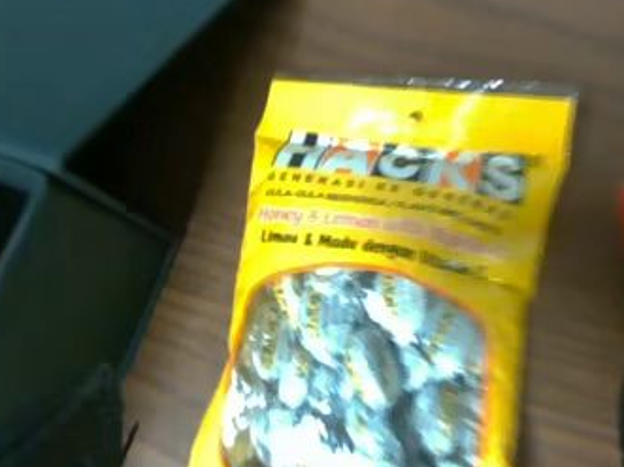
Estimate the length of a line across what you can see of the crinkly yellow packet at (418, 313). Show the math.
Actual span ≈ 9.5 cm
Edges: (236, 289), (522, 328)
Apparent span = √((522 - 236)² + (328 - 289)²) = 289 px
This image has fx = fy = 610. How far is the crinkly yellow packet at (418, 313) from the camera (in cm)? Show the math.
Distance from the camera = focal length × actual span / apparent span = 610 × 9.5 / 289 = 20.1 cm
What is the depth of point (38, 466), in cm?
7.2
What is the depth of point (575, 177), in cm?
22.7
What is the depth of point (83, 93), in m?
0.183
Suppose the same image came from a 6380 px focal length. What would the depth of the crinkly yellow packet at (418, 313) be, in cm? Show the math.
Distance from the camera = focal length × actual span / apparent span = 6380 × 9.5 / 289 = 209.7 cm
